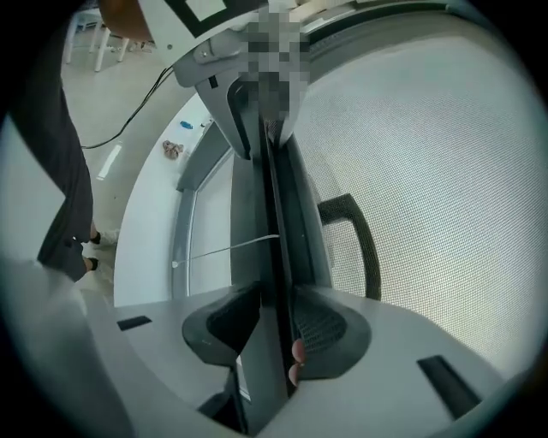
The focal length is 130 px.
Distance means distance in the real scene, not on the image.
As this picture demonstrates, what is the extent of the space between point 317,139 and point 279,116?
127 mm

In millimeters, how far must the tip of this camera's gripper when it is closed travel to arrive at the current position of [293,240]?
41

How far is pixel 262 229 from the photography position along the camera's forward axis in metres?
0.119

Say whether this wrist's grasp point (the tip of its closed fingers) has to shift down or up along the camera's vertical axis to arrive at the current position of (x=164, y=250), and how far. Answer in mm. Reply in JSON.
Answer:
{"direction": "down", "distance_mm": 100}

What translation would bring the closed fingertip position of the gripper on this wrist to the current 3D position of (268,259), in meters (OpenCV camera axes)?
(0.000, -0.018, 0.003)

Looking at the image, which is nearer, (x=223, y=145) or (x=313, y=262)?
(x=313, y=262)

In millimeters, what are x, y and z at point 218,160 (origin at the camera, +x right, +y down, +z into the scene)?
(-253, -260, 515)

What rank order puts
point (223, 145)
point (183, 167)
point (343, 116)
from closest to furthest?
point (343, 116)
point (223, 145)
point (183, 167)

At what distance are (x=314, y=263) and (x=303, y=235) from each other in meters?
0.026

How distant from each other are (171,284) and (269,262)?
67.3cm

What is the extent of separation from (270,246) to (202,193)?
653 millimetres

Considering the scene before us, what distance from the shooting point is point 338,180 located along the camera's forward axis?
176 mm

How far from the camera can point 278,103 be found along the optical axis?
0.374 feet

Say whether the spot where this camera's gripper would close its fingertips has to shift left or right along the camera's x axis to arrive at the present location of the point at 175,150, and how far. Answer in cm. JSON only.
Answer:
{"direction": "left", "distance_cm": 66.3}

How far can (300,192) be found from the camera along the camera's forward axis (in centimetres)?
12.0

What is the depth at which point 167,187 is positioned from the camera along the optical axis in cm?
60.3

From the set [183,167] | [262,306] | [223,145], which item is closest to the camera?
[262,306]

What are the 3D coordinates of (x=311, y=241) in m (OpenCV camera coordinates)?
(0.031, 0.020, 0.109)

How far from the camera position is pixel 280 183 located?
0.131m

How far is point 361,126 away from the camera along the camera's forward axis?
0.526 ft

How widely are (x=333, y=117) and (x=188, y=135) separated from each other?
1.062 meters

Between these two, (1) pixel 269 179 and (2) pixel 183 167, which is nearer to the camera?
(1) pixel 269 179

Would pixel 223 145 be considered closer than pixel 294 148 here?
No

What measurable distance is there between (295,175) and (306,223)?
0.050m

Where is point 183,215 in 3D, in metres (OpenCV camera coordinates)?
(-0.484, -0.021, 0.594)

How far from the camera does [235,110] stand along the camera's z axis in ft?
0.350

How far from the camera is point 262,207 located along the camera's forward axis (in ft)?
0.403
